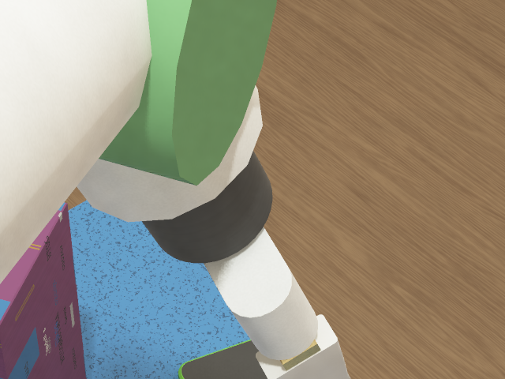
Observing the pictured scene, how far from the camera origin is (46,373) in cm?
74.5

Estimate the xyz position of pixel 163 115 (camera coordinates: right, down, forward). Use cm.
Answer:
(-2.2, -1.9, 32.9)

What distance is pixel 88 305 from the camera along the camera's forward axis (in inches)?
35.63

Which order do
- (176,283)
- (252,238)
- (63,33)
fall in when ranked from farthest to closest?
(176,283) → (252,238) → (63,33)

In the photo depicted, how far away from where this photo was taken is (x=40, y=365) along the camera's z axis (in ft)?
2.401

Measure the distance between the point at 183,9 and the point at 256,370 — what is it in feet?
1.854

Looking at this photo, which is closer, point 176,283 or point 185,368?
point 185,368

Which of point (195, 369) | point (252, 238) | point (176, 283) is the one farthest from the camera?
point (176, 283)

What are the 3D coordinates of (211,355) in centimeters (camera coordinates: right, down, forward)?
(-2.7, 11.0, 86.7)

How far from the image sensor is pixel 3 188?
0.224 m

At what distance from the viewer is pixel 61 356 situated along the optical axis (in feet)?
2.517

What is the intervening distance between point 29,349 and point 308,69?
1544 millimetres

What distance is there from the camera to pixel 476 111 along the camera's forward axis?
2145mm

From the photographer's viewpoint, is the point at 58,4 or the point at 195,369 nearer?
the point at 58,4

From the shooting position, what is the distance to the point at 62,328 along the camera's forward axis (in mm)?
757

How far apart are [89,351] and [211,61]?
0.557 metres

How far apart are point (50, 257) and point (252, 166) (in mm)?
296

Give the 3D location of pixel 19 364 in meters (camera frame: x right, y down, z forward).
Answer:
(-0.124, 0.093, 0.696)

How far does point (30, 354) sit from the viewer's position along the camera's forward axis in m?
0.710

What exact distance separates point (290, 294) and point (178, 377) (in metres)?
0.435

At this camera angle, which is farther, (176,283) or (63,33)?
(176,283)

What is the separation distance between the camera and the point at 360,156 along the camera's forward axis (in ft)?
6.769

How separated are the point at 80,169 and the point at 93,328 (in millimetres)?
626
